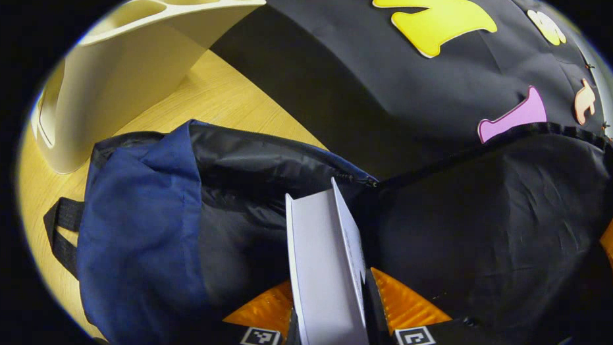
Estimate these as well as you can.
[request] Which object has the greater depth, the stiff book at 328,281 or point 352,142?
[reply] point 352,142
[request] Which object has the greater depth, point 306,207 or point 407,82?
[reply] point 407,82
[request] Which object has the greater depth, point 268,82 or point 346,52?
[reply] point 268,82
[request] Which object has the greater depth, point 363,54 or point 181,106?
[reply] point 363,54
